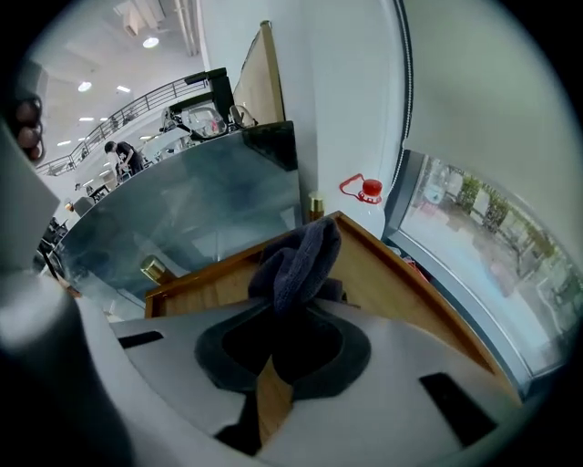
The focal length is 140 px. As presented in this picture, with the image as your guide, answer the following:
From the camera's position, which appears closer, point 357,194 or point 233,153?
point 233,153

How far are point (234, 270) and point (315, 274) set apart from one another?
0.106 m

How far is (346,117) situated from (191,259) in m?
0.315

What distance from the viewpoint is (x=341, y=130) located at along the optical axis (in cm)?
17.1

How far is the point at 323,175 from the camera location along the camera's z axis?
0.207 m

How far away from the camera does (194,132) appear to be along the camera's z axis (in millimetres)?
123

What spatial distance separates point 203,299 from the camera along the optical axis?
0.131m

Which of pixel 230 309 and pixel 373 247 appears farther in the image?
pixel 373 247

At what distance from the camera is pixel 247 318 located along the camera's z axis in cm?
6.6

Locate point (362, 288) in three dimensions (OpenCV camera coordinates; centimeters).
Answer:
(7.8, 6.3, 12.8)

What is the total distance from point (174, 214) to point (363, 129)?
30.7cm

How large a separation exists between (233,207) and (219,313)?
0.430 feet

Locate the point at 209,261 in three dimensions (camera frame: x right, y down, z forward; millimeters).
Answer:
(-126, 51, 197)

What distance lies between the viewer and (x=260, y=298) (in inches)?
3.56

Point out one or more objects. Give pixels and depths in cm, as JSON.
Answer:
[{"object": "cloth", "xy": [301, 261], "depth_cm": 9.0}, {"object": "red-capped bottle", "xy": [366, 189], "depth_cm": 20.3}]

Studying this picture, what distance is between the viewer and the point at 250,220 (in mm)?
191

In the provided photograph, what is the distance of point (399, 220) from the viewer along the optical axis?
1.307 feet

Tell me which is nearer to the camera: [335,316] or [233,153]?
[335,316]
